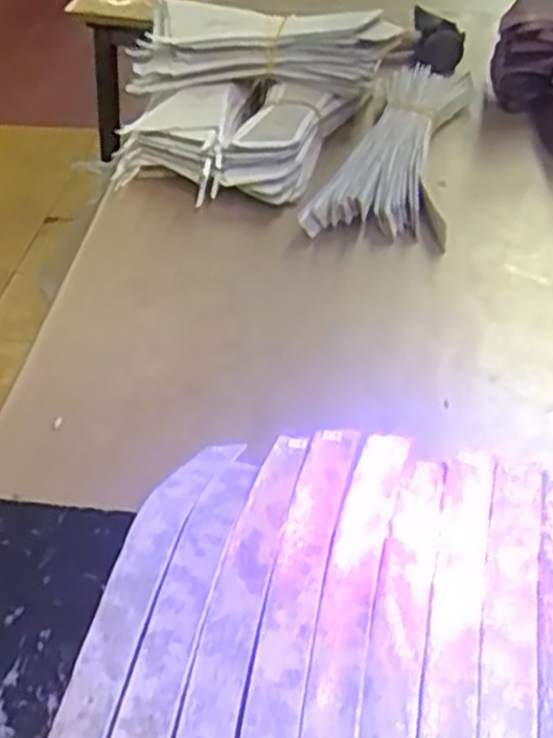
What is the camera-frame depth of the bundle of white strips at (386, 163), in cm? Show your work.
Opposite edges: (426, 68), (312, 238)
Actual size parallel to the image plane ≈ 14.6 cm
Size in pixels = √((426 - 312)² + (238 - 68)²) = 205 px
Focal length ≈ 830 px
Distance = focal length · actual size / size in pixels = 830 · 14.6 / 205 = 59.1 cm
